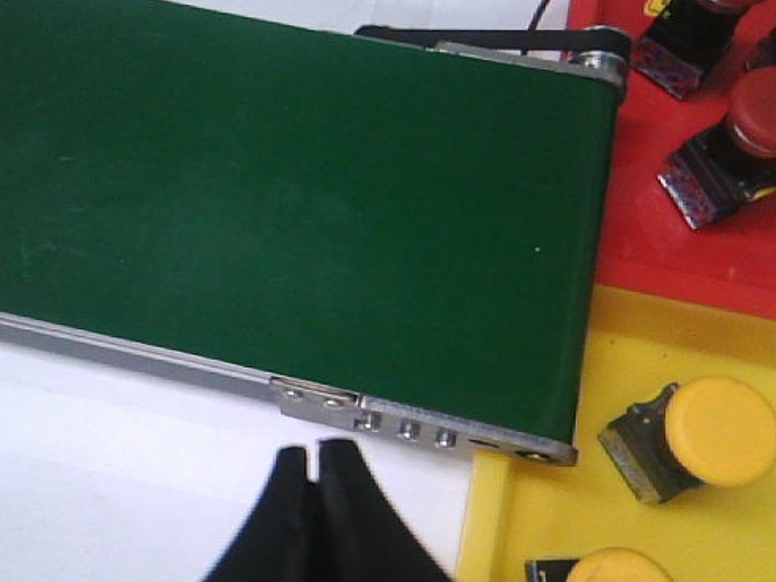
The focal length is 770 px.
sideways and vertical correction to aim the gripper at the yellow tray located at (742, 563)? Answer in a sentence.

To point right at the yellow tray located at (742, 563), I need to shift 175 millimetres right and 148 millimetres down.

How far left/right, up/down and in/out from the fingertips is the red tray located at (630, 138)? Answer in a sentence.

To touch the red tray located at (630, 138), the robot must shift its gripper 153 millimetres right, 7 millimetres up and 291 millimetres forward.

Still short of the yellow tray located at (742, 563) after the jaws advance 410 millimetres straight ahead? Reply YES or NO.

NO

